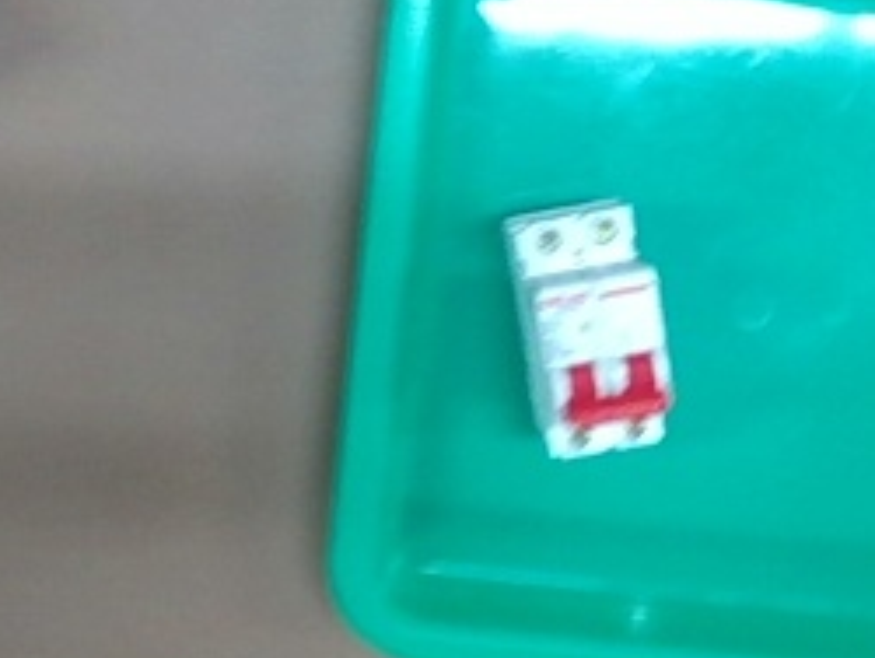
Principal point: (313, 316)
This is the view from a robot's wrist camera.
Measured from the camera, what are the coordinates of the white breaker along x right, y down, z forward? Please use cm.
(8.5, 0.8, 40.7)
